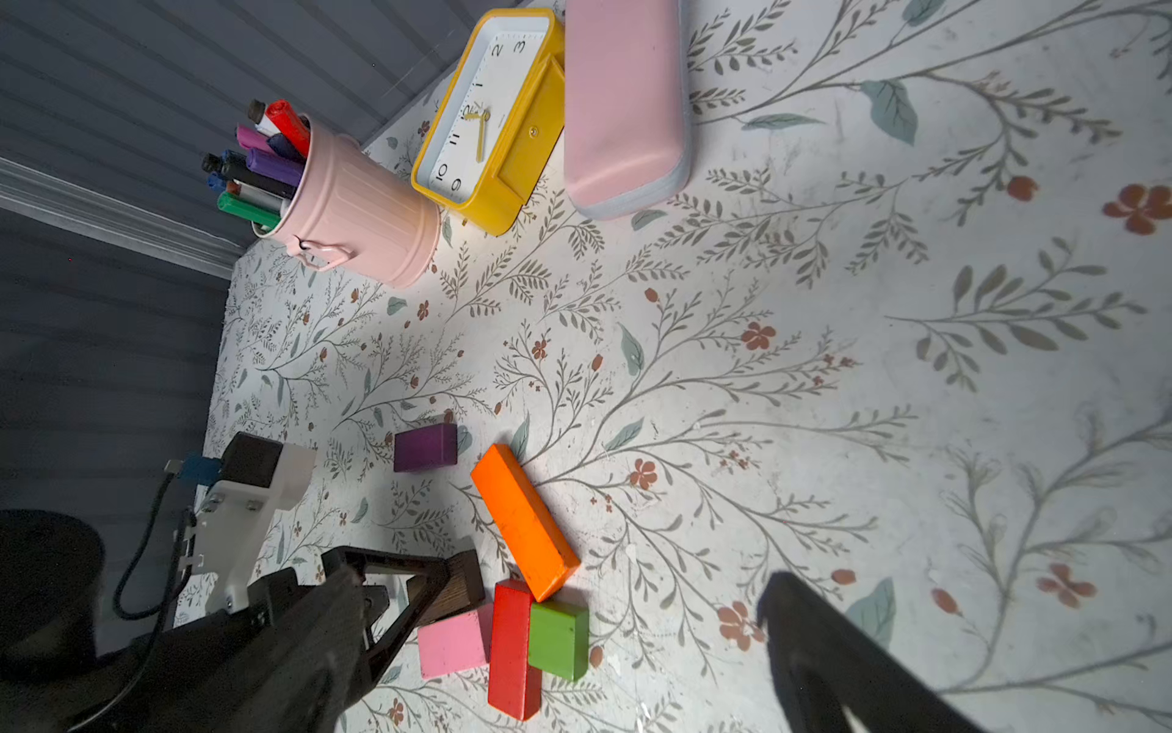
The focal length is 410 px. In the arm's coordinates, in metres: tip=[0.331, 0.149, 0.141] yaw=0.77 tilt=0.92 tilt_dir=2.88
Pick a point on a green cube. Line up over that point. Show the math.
Green cube: pixel (559, 622)
Where the gripper would land: (720, 542)
Error right in the picture ≈ -0.085 m
Error up in the picture ≈ -0.042 m
Picture right, in the arm's axes = (cos(yaw), sin(yaw)) = (cos(0.77), sin(0.77)) = (0.718, 0.696)
Picture up, in the arm's axes = (-sin(yaw), cos(yaw)) = (-0.696, 0.718)
Move = error right × picture right + error up × picture up = -0.085 × (0.718, 0.696) + (-0.042) × (-0.696, 0.718) = (-0.032, -0.089) m
New position = tip + move = (0.331, 0.149) + (-0.032, -0.089) = (0.299, 0.060) m
Distance to move = √((-0.032)² + (-0.089)²) = 0.095 m
Lined up to begin with (within 0.02 m)? 0.095 ≥ 0.02, so no
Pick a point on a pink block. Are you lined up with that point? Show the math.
Pink block: pixel (453, 639)
Where the gripper would land: (720, 542)
Error right in the picture ≈ -0.167 m
Error up in the picture ≈ -0.063 m
Picture right, in the arm's axes = (cos(yaw), sin(yaw)) = (cos(0.77), sin(0.77)) = (0.718, 0.696)
Picture up, in the arm's axes = (-sin(yaw), cos(yaw)) = (-0.696, 0.718)
Move = error right × picture right + error up × picture up = -0.167 × (0.718, 0.696) + (-0.063) × (-0.696, 0.718) = (-0.076, -0.161) m
New position = tip + move = (0.331, 0.149) + (-0.076, -0.161) = (0.255, -0.012) m
Distance to move = √((-0.076)² + (-0.161)²) = 0.178 m
Lined up (within 0.02 m)? 0.178 ≥ 0.02, so no
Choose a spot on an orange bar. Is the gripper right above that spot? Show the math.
Orange bar: pixel (547, 561)
Where the gripper would land: (720, 542)
Error right in the picture ≈ -0.094 m
Error up in the picture ≈ -0.013 m
Picture right, in the arm's axes = (cos(yaw), sin(yaw)) = (cos(0.77), sin(0.77)) = (0.718, 0.696)
Picture up, in the arm's axes = (-sin(yaw), cos(yaw)) = (-0.696, 0.718)
Move = error right × picture right + error up × picture up = -0.094 × (0.718, 0.696) + (-0.013) × (-0.696, 0.718) = (-0.058, -0.075) m
New position = tip + move = (0.331, 0.149) + (-0.058, -0.075) = (0.273, 0.074) m
Distance to move = √((-0.058)² + (-0.075)²) = 0.095 m
Lined up (within 0.02 m)? 0.095 ≥ 0.02, so no
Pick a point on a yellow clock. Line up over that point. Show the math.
Yellow clock: pixel (498, 126)
Where the gripper would land: (720, 542)
Error right in the picture ≈ -0.126 m
Error up in the picture ≈ 0.266 m
Picture right, in the arm's axes = (cos(yaw), sin(yaw)) = (cos(0.77), sin(0.77)) = (0.718, 0.696)
Picture up, in the arm's axes = (-sin(yaw), cos(yaw)) = (-0.696, 0.718)
Move = error right × picture right + error up × picture up = -0.126 × (0.718, 0.696) + 0.266 × (-0.696, 0.718) = (-0.276, 0.103) m
New position = tip + move = (0.331, 0.149) + (-0.276, 0.103) = (0.055, 0.252) m
Distance to move = √((-0.276)² + 0.103²) = 0.295 m
Lined up to begin with (within 0.02 m)? 0.295 ≥ 0.02, so no
